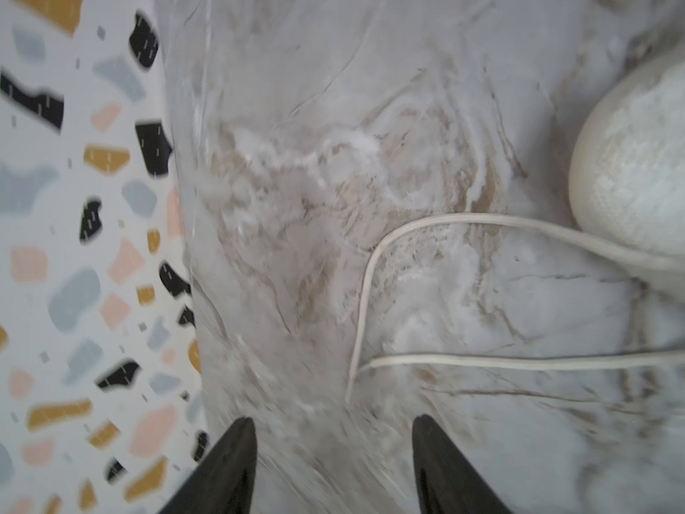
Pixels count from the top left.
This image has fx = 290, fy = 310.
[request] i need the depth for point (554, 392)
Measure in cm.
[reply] 14.8 cm or so.
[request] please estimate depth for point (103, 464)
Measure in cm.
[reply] The camera is 31.5 cm from point (103, 464).
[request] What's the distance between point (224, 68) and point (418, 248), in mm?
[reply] Straight line: 215 mm.
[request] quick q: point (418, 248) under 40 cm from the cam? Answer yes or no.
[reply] yes
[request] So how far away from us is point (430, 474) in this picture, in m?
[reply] Its depth is about 0.076 m.
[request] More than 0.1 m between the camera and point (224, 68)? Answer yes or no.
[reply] yes
